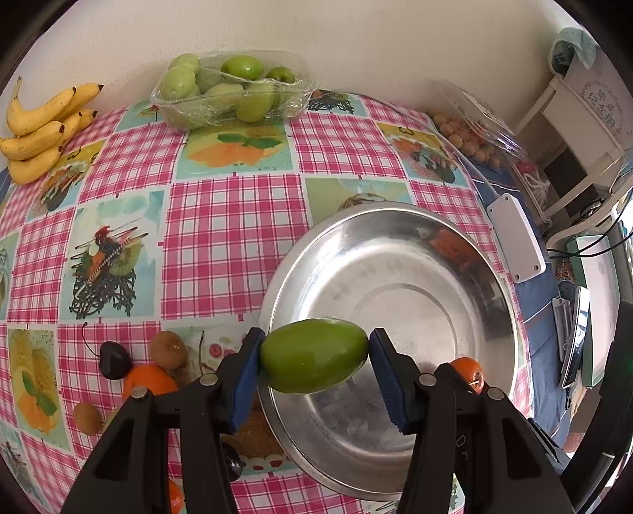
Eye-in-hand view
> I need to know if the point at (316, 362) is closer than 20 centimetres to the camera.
yes
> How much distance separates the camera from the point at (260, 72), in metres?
The camera is 0.218 metres from the point at (260, 72).
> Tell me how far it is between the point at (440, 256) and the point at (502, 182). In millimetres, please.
Roughly 303 millimetres in a straight line.
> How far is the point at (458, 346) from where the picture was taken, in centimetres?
19.2 centimetres.
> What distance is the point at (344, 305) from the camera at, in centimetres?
Its depth is about 18.4 centimetres.
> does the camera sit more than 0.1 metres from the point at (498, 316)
yes
